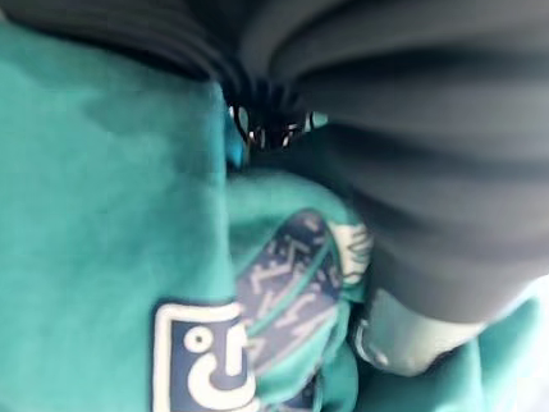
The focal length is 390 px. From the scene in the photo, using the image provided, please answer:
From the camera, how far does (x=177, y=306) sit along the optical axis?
0.216 ft

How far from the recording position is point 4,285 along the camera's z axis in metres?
0.067

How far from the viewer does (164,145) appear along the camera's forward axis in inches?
2.87

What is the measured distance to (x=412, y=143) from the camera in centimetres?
6.7

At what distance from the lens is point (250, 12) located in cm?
6.4

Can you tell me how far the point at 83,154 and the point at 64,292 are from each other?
26mm

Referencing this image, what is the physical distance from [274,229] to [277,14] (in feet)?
0.118

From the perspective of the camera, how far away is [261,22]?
2.51 inches

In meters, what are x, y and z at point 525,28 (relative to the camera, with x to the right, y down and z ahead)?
(0.030, -0.021, 0.051)

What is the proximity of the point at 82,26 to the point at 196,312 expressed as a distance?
5.6 centimetres

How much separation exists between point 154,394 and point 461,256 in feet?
0.212

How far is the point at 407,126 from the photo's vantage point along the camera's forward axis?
64mm

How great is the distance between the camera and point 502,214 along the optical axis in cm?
7.1

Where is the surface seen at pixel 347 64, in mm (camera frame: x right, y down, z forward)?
(11, -22, 65)

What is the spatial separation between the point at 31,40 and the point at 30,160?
0.85 inches

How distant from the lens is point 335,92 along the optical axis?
0.067 metres

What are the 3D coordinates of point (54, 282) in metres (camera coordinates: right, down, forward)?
(-0.041, 0.014, 0.068)

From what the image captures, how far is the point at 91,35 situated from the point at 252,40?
3.1cm
